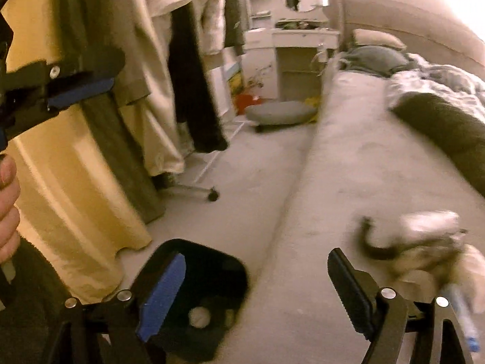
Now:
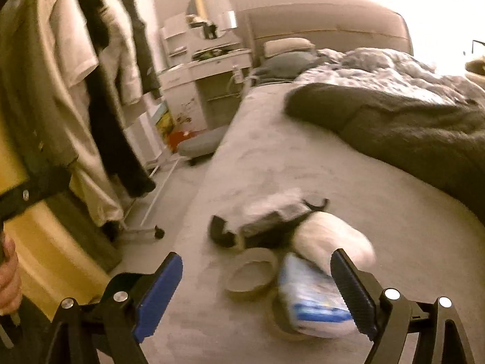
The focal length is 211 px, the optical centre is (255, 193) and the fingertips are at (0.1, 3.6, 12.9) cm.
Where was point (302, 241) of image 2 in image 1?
[467, 274]
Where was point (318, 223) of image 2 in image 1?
[476, 259]
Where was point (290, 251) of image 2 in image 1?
[452, 281]
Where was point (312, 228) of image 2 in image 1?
[473, 262]
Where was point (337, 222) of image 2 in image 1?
[484, 260]
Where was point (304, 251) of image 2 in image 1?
[465, 284]
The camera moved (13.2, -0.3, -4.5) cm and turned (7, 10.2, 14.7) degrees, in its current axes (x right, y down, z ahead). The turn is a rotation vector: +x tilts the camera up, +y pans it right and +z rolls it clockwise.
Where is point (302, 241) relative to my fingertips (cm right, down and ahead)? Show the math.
In image 1: (467, 274)
Lens distortion: too large to triangulate
Depth: about 16.9 cm
Right of the camera: about 3.9 cm
Down from the camera: about 4.0 cm
From the fingertips = (right, down, depth) - fingertips = (3.9, 4.0, 16.9) - (0.1, 3.6, 12.9) = (3.8, 0.4, 4.0) cm
Between the fingers? no
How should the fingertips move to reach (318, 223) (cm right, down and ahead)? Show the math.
In image 1: (476, 259)
Lens distortion: too large to triangulate
Depth: about 17.3 cm
Right of the camera: about 5.3 cm
Down from the camera: about 2.6 cm
From the fingertips = (right, down, depth) - fingertips = (5.3, 2.6, 17.3) - (0.1, 3.6, 12.9) = (5.2, -1.0, 4.4) cm
Between the fingers? no
